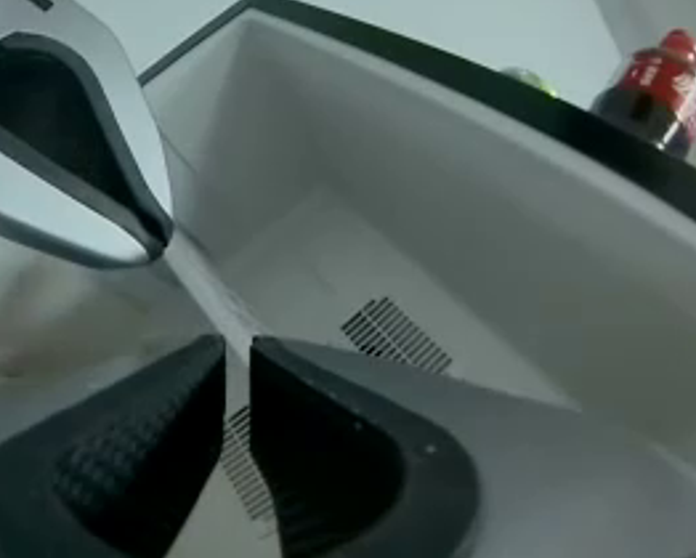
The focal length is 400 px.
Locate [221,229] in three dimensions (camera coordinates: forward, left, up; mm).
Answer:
(370, 119, 43)

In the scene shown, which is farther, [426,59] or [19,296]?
[19,296]

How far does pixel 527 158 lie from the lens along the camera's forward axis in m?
0.15

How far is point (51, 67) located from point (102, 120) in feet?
0.09

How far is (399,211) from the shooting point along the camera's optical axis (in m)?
0.30

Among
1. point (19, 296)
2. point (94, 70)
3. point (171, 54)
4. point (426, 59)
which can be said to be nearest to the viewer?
point (94, 70)

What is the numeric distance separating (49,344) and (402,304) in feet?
1.07

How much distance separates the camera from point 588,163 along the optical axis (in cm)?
13.9

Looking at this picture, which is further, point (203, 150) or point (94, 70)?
point (203, 150)

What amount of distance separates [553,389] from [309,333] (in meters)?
0.19

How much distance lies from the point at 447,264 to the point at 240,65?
0.21 metres

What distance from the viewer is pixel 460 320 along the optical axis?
1.103ft

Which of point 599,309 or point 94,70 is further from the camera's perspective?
point 599,309

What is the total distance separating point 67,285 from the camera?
0.979ft

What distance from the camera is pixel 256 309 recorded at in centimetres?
38.2

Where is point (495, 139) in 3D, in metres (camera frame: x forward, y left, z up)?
(0.157, -0.061, 0.053)

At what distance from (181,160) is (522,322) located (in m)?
0.27

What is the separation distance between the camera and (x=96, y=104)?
11.5cm

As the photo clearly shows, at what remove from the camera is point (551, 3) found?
3.532 ft

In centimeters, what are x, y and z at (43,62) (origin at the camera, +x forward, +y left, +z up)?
(10.0, 10.6, 7.1)

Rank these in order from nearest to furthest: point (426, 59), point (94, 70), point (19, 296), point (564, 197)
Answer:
point (94, 70) < point (564, 197) < point (426, 59) < point (19, 296)

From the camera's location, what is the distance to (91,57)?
0.11 meters

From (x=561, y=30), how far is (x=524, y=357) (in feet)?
4.23
